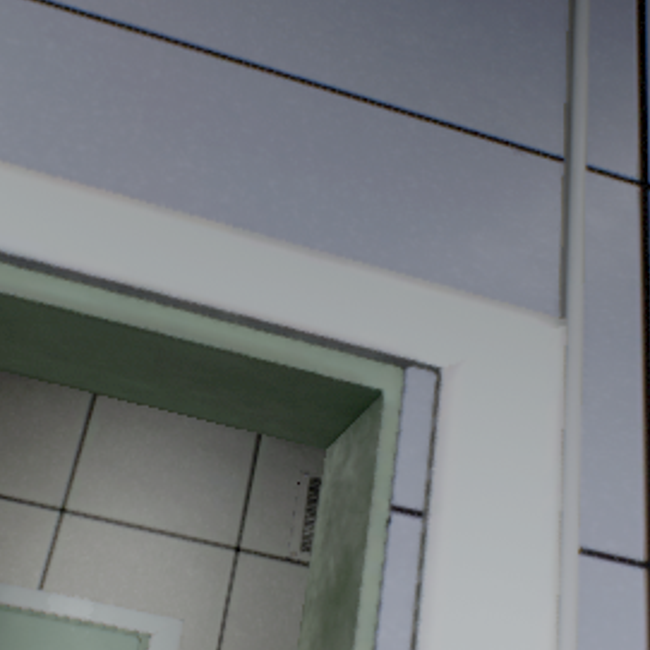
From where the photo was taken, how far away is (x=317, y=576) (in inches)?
33.5

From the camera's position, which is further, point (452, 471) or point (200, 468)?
point (200, 468)

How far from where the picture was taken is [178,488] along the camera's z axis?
389 cm

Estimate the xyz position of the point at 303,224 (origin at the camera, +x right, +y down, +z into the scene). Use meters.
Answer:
(-0.03, -0.10, 0.86)

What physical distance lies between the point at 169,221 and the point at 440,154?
1.15 ft

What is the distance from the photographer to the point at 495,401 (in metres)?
0.82

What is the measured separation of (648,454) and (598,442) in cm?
6

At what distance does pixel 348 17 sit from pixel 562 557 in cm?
69

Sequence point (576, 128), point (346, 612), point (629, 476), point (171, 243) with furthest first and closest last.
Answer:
point (576, 128) → point (629, 476) → point (171, 243) → point (346, 612)

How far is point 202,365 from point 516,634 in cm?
41

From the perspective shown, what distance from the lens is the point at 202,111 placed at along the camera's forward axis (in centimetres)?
89

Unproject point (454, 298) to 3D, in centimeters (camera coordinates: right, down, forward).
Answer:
(13, -2, 86)

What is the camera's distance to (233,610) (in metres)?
3.69

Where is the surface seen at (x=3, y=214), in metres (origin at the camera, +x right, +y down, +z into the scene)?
(-0.32, -0.10, 0.74)

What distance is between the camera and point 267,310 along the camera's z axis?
0.78m

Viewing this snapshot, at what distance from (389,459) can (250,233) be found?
10.8 inches

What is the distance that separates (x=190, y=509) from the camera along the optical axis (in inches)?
152

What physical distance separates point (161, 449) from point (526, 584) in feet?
11.2

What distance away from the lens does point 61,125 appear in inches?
32.6

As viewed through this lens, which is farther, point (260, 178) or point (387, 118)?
point (387, 118)

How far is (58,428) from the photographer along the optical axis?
384 cm

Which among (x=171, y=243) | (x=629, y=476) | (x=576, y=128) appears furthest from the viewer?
(x=576, y=128)

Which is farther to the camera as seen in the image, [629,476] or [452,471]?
[629,476]
